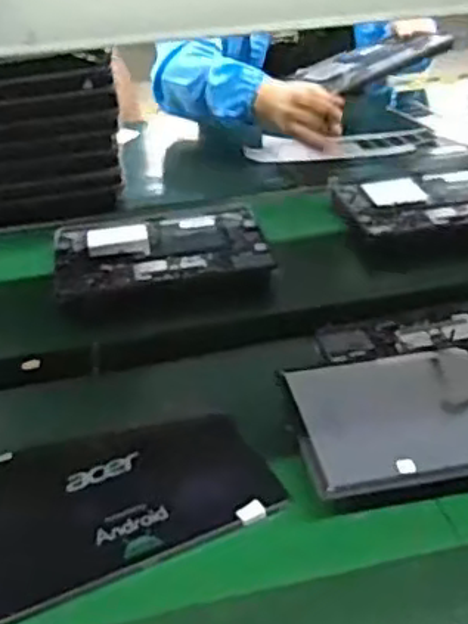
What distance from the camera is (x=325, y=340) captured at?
83.5 cm

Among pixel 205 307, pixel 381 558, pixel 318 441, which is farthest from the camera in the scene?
pixel 205 307

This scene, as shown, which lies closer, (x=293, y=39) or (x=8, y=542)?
(x=8, y=542)

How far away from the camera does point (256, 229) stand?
102.8 centimetres

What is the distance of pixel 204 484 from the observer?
27.35 inches

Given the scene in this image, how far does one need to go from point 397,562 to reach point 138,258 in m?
0.493

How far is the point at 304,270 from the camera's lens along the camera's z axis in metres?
0.980

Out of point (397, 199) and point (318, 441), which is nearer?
point (318, 441)

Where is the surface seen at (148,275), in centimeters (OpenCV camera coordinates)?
(-9.8, -4.3, 94.1)

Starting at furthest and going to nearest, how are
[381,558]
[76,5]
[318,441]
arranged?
[318,441] → [381,558] → [76,5]

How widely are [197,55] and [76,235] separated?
429 millimetres

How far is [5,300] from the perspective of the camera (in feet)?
3.141

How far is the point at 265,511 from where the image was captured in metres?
0.668

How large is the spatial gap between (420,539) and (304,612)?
0.105 metres

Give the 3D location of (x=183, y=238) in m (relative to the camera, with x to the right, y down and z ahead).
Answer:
(-0.062, -0.092, 1.015)

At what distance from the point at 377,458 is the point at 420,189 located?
0.537 m

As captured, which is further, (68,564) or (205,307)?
(205,307)

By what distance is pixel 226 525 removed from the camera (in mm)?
662

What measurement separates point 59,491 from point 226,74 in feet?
2.445

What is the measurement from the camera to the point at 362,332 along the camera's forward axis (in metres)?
0.836

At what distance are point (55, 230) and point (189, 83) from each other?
367 millimetres

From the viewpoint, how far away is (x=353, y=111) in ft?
5.018

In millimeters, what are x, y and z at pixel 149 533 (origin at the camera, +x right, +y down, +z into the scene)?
(-66, 173, 655)
